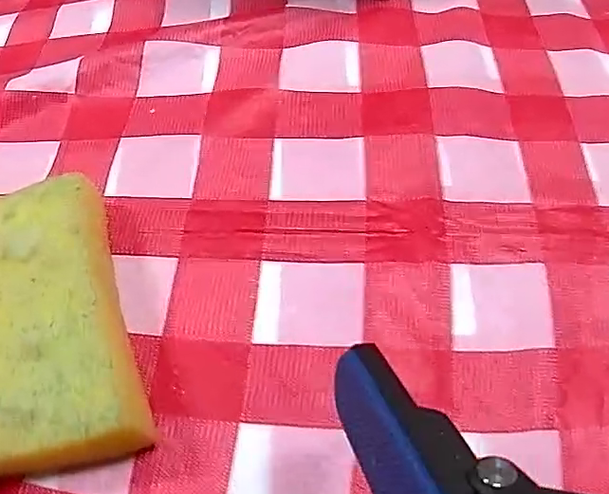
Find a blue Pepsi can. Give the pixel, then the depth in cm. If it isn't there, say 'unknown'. unknown
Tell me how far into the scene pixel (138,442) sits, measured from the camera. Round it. 15 centimetres.
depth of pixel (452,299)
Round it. 19 centimetres.
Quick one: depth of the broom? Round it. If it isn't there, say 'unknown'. unknown
